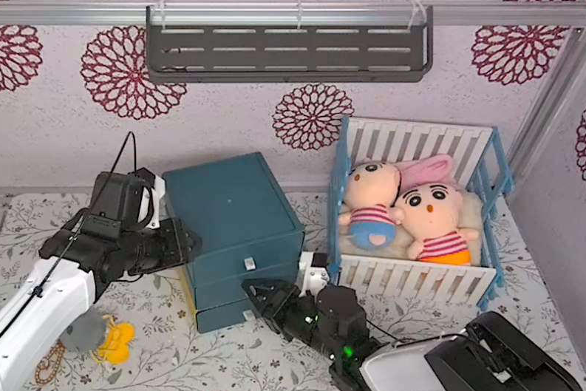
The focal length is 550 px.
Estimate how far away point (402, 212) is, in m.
1.016
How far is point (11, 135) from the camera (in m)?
1.162
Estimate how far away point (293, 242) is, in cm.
88.4
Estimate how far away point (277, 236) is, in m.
0.885
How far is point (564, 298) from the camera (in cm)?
108.9
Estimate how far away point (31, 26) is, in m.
0.991
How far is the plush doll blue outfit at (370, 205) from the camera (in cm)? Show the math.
Physical size ≈ 17.3 cm
Opposite edges: (366, 249), (374, 161)
Size in the image = √((374 - 366)² + (249 - 161)²) = 88 px
Distance = focal length × physical size / size in the image = 550 × 17.3 / 88 = 108.1 cm
